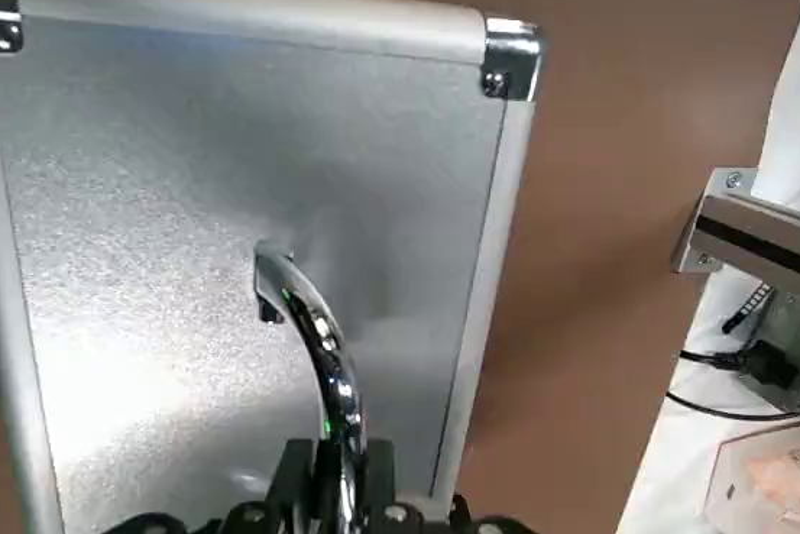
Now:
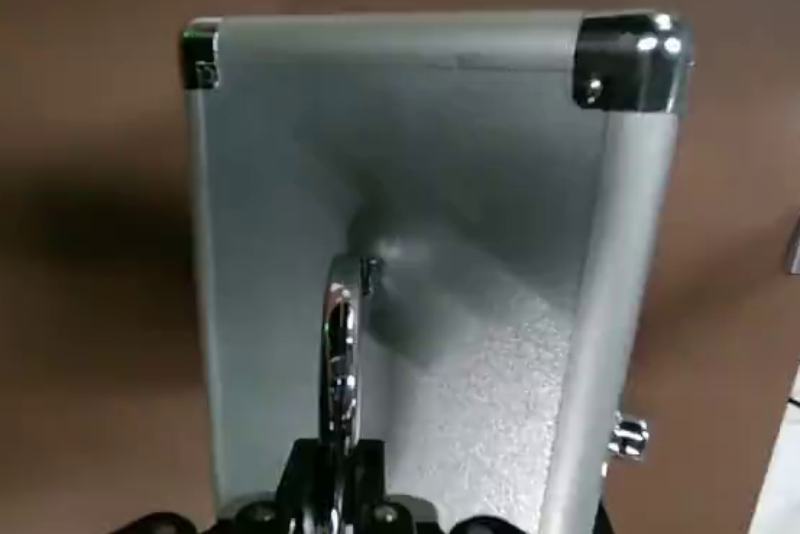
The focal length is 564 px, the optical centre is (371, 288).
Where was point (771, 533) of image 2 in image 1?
[641, 516]
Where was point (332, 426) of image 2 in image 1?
moved
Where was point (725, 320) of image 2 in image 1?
[612, 319]
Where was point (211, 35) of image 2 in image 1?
moved
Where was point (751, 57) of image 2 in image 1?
[655, 39]
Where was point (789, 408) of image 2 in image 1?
[665, 402]
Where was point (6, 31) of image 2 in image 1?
out of view
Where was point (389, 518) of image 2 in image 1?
on the gripper
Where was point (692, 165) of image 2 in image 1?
[588, 156]
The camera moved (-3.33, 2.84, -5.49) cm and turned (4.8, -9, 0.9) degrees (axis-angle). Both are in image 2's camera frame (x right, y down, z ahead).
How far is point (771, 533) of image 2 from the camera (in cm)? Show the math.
Same point in image 1: (641, 516)
Lens distortion: small
Corrected for the turn = (641, 516) rotated by (-4.8, 9, -0.9) degrees = (779, 594)
Disparity in y = 594 - 533 = 61 px
Pixels from centre = 594 - 288 = 306 px
Depth = (focal length * move down - pixels from centre * move ahead) / disparity = (564 * 2.84 - 306 * (-5.49)) / 61 = (1601.76 - (-1679.94)) / 61 = 3281.7 / 61 = 53.8 cm
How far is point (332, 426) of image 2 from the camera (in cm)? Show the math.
Same point in image 1: it moved, so can't triangulate
Depth ≈ 14.5 cm
